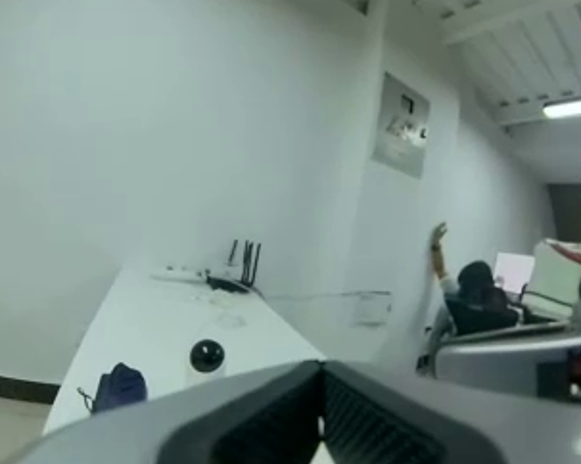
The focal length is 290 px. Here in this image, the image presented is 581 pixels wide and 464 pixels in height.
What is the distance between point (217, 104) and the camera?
1.33m

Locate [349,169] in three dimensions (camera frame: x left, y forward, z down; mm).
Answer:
(-339, 1592, -357)

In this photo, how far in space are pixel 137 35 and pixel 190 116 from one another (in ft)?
1.56

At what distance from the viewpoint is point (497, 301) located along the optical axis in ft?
4.70

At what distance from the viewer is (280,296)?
158.9 cm

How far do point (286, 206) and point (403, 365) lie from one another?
4.553ft

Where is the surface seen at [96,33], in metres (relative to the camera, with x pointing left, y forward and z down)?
(0.899, 1.016, -0.893)

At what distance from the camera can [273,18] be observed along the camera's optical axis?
1.39 metres

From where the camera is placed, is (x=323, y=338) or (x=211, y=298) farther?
(x=323, y=338)

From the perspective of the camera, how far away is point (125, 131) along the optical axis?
115.5 cm

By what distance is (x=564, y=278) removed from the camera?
2.778 ft

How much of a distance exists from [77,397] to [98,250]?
3.137 ft

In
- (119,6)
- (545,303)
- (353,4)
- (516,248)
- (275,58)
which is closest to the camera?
(545,303)

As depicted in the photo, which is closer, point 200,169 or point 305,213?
point 200,169

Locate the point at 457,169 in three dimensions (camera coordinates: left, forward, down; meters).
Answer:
(-1.460, 2.254, -0.542)

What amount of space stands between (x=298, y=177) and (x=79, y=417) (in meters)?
1.40

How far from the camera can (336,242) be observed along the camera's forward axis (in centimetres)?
159.0

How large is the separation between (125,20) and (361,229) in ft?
5.25

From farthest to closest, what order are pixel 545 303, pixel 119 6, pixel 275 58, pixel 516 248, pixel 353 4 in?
pixel 516 248 > pixel 353 4 > pixel 275 58 > pixel 119 6 > pixel 545 303

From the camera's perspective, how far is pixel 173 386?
0.49m

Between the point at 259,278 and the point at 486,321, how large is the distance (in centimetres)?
136.0

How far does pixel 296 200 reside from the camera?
5.164 ft

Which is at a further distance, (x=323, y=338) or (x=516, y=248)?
(x=516, y=248)
